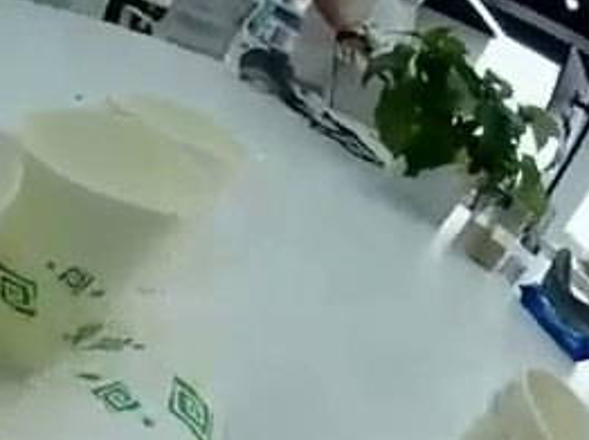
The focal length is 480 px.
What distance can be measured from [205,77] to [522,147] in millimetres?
574

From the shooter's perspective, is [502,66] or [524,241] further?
[502,66]

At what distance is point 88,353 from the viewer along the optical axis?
106 mm

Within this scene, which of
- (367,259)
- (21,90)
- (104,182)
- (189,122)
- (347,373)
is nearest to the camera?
(104,182)

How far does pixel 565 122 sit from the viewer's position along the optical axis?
199.2cm

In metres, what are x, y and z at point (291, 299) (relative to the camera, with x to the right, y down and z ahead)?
(-0.002, 0.051, 0.305)

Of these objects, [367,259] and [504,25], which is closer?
[367,259]

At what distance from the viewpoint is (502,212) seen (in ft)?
2.50

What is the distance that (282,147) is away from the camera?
65.2 centimetres

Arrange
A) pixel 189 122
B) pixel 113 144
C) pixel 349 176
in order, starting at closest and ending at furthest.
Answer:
pixel 113 144, pixel 189 122, pixel 349 176

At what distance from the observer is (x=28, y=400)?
0.252 feet

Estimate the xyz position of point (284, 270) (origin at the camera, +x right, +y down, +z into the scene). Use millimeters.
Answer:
(-7, 36, 336)

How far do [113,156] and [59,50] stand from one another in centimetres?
50.1

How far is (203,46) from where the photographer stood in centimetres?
233.4

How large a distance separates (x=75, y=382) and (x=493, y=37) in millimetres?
6363

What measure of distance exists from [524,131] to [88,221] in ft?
2.50

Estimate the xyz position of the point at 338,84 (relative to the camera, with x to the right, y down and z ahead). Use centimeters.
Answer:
(15.1, -43.0, 147.3)

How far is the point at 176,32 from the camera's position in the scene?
7.288 ft

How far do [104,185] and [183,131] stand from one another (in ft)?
0.30

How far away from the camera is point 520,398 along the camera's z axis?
12.8 cm

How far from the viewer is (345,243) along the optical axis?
0.46 metres

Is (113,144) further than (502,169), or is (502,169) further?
(502,169)

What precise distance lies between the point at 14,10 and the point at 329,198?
598mm
